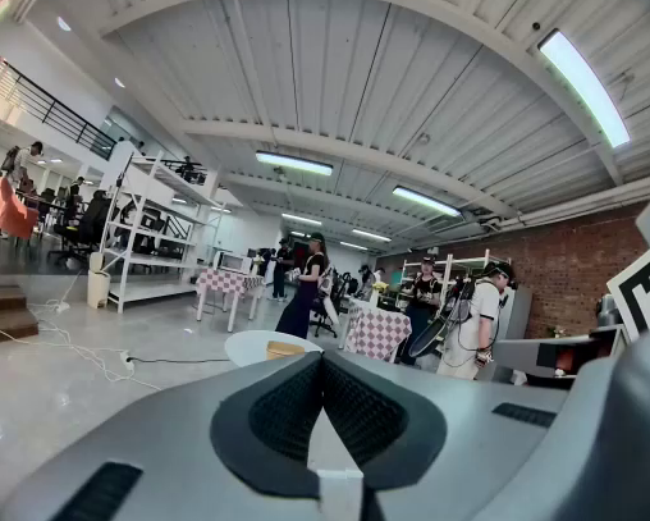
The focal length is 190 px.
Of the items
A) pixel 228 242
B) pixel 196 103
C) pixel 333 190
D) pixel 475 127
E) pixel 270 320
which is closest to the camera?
pixel 475 127

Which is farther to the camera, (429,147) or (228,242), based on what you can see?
(228,242)

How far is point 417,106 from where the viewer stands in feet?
5.186

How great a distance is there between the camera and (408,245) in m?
5.214

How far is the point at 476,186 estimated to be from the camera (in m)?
2.485

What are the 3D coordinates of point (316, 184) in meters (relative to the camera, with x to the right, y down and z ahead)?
(-0.179, -1.661, 4.054)

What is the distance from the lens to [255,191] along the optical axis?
465.5 cm

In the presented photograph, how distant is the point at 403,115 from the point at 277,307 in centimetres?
417.8

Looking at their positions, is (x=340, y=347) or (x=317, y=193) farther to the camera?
(x=317, y=193)

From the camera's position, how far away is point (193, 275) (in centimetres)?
366.1

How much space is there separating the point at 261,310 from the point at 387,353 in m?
2.623

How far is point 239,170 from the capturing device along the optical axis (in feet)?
13.143

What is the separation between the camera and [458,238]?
4130 mm

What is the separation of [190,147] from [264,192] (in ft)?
6.919

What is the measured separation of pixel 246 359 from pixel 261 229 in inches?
188.22

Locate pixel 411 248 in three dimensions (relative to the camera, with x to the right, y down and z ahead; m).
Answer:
(2.410, -0.325, 5.109)

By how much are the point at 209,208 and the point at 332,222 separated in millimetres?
3043

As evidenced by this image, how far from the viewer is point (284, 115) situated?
2.129 m

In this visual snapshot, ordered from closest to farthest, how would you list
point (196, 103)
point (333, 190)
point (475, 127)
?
point (475, 127)
point (196, 103)
point (333, 190)

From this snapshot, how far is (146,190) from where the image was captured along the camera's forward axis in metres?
1.665

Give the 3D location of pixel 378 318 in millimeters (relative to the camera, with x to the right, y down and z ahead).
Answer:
(586, 634, 2028)

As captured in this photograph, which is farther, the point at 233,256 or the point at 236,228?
the point at 236,228

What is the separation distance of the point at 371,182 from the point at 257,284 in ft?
8.938
